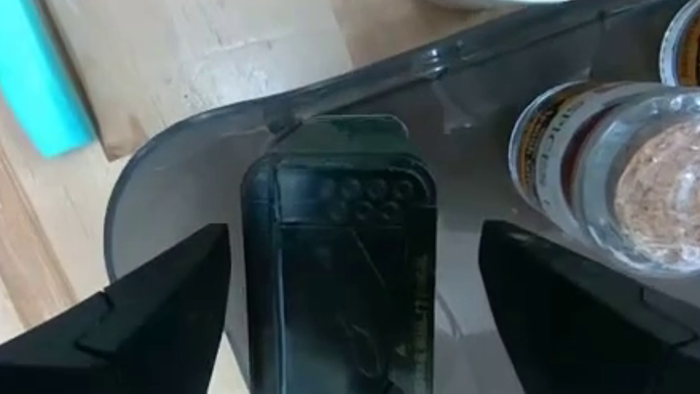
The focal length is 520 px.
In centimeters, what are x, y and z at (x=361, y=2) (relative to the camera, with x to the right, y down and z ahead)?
(0.3, -6.0, 15.6)

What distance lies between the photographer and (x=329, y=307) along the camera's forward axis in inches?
3.36

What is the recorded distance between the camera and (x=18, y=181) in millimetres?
172

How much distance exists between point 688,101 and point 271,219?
0.262ft

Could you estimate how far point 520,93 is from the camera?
15.7 cm

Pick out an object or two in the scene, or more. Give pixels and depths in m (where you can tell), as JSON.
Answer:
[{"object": "dark rectangular tin", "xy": [337, 297], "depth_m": 0.085}, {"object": "grey see-through bin", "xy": [291, 118]}]

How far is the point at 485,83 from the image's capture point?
0.516ft

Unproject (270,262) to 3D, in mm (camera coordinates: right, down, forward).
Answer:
(-13, 11, 85)

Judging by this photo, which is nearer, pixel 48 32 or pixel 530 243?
pixel 530 243

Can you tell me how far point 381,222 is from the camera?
0.083 metres

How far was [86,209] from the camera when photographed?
0.173 metres

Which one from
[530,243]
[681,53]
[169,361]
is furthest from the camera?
[681,53]

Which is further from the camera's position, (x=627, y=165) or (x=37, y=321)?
(x=37, y=321)

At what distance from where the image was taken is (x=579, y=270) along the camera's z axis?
84 millimetres

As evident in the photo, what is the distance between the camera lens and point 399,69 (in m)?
0.159

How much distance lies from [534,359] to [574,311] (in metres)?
0.016
